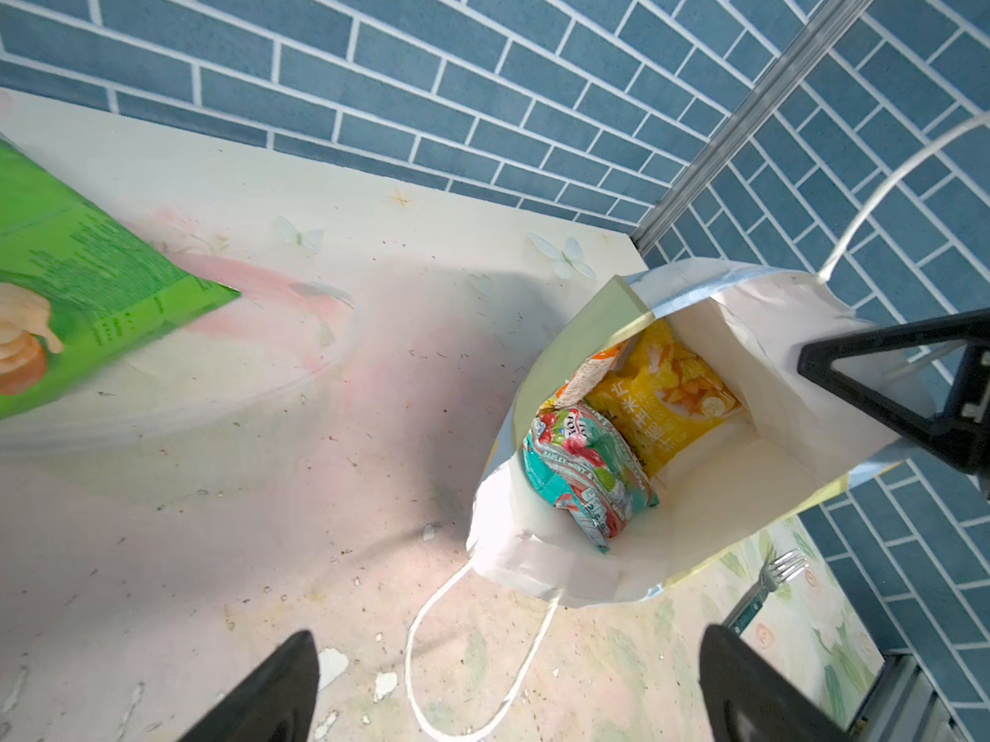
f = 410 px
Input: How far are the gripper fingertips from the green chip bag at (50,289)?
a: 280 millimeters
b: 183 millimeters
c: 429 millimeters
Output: a
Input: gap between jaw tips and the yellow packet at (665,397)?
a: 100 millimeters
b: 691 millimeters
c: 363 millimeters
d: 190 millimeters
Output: c
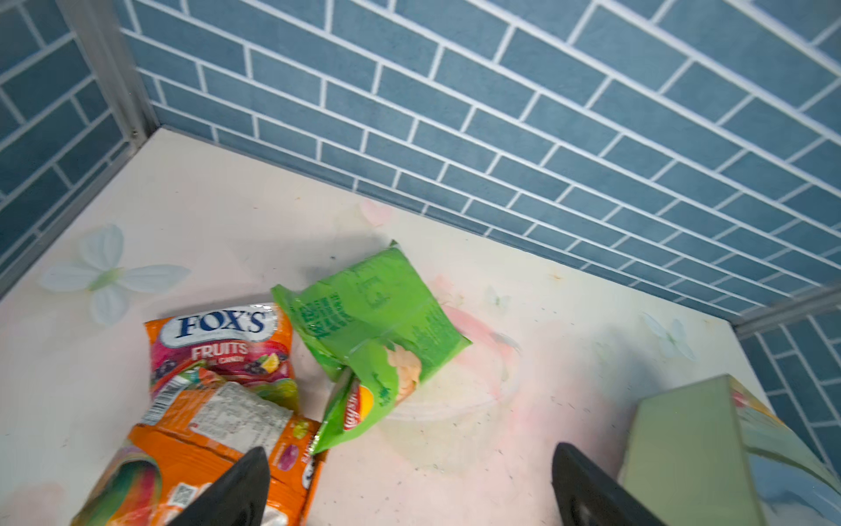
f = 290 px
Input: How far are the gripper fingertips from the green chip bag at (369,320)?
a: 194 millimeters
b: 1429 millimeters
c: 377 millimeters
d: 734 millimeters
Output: a
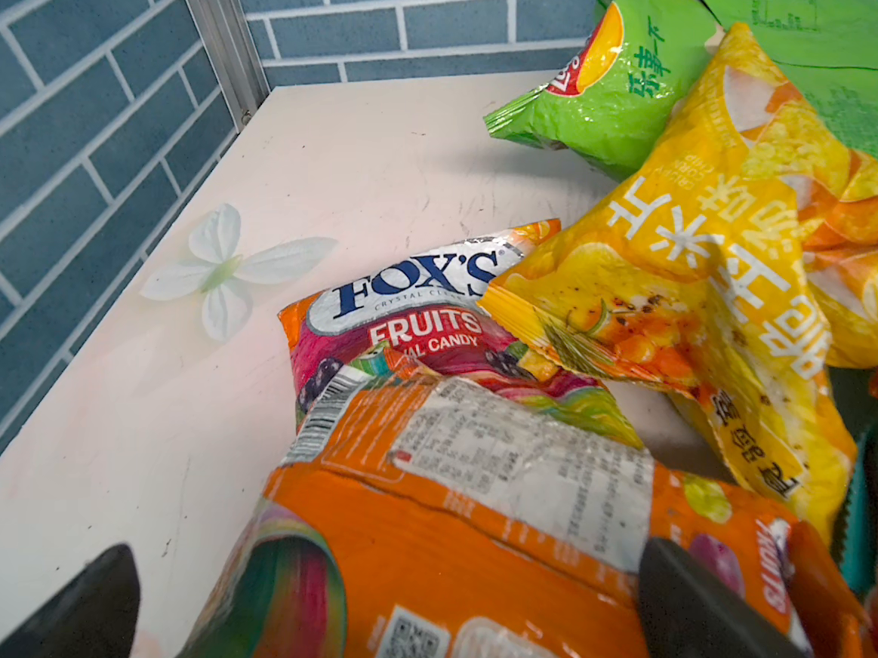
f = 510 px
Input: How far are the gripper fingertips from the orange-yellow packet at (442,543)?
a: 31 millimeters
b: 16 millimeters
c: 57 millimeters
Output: b
